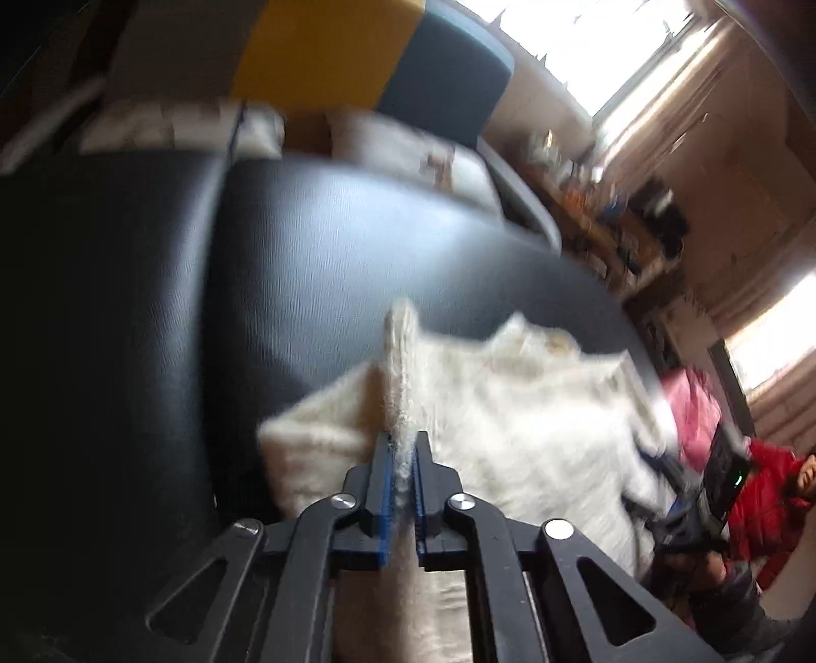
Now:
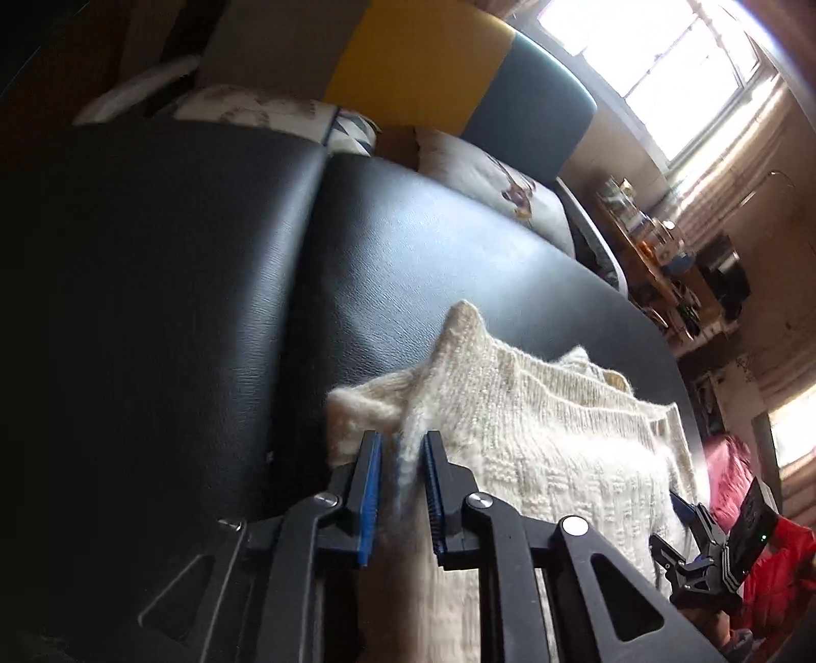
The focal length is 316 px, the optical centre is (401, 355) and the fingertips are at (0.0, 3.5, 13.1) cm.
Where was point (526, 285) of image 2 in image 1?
[452, 261]
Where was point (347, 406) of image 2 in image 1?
[282, 441]
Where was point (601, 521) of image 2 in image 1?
[569, 498]
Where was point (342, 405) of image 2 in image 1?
[277, 440]
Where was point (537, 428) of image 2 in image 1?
[488, 417]
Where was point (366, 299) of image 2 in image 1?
[281, 314]
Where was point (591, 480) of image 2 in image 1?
[551, 459]
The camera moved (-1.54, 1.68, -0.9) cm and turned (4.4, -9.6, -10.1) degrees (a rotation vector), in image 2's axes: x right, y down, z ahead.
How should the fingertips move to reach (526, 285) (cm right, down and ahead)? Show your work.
Match in image 1: (452, 261)
Lens distortion: too large to triangulate
Depth by eye ≈ 31.8 cm
Right of the camera ≈ 13.5 cm
Down from the camera ≈ -7.5 cm
Offset = (right, down, depth) − fingertips = (13.5, -7.5, 31.8) − (0.0, 3.5, 13.1) = (13.5, -11.0, 18.7) cm
Between the fingers? no
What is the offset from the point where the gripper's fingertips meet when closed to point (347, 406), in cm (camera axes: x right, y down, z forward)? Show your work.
Match in image 1: (282, 441)
Lens distortion: too large to triangulate
Depth by eye ≈ 13.9 cm
Right of the camera = (x − centre x) × depth / focal length = (347 − 401) × 13.9 / 316 = -2.4 cm
Down from the camera = (y − centre y) × depth / focal length = (406 − 355) × 13.9 / 316 = 2.2 cm
Offset = (right, down, depth) − fingertips = (-2.4, 2.2, 13.9) − (0.0, 3.5, 13.1) = (-2.4, -1.3, 0.8) cm
Between the fingers? maybe
